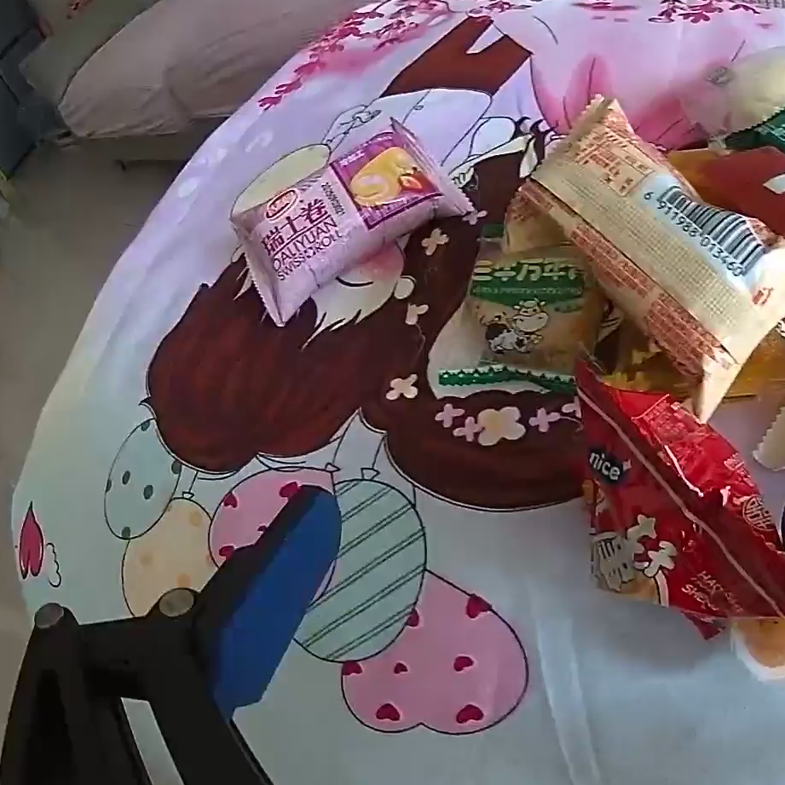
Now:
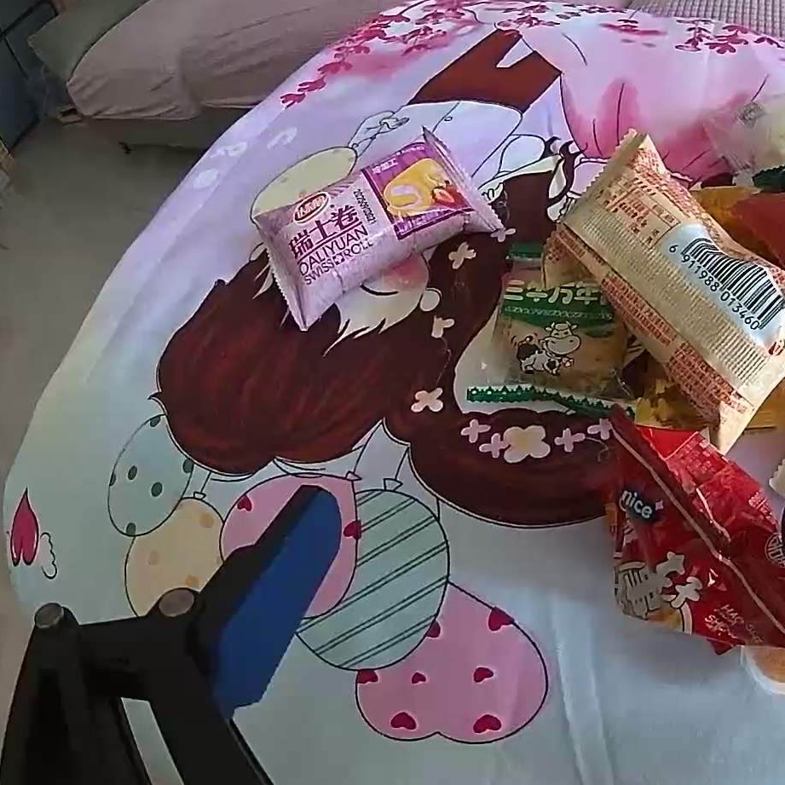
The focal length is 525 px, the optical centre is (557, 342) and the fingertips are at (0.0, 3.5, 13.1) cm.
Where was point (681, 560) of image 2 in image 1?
[652, 523]
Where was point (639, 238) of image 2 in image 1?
[612, 187]
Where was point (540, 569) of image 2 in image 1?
[517, 553]
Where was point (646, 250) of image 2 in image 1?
[620, 198]
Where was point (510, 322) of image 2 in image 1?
[479, 303]
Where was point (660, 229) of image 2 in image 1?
[634, 178]
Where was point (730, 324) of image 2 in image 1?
[711, 271]
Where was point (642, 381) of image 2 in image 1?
[616, 355]
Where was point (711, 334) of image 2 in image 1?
[691, 282]
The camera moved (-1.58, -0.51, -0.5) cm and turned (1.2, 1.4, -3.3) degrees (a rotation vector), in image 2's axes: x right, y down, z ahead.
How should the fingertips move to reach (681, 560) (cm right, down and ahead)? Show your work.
Same point in image 1: (652, 523)
Lens distortion: too large to triangulate
Estimated depth ~ 12.0 cm
Right of the camera ~ 3.1 cm
Down from the camera ~ 5.4 cm
Offset = (right, down, depth) - fingertips = (3.1, 5.4, 12.0) - (0.0, 3.5, 13.1) = (3.1, 1.9, -1.1) cm
Between the fingers? maybe
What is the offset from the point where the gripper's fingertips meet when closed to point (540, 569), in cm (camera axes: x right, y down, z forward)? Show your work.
Same point in image 1: (517, 553)
Lens distortion: small
Corrected for the turn = (517, 553) rotated by (-1.2, -1.4, 3.3) degrees = (491, 563)
Parallax in x = 491 - 540 = -49 px
Pixels from centre = 491 - 557 = -66 px
Depth = (focal length * move right - pixels from centre * move ahead) / parallax = (525 * (-1.58) - (-66) * (-0.5)) / (-49) = (-829.5 - 33) / (-49) = -862.5 / (-49) = 17.6 cm
Right of the camera ~ -0.6 cm
Down from the camera ~ 8.2 cm
Offset = (right, down, depth) - fingertips = (-0.6, 8.2, 17.6) - (0.0, 3.5, 13.1) = (-0.6, 4.7, 4.5) cm
Between the fingers? no
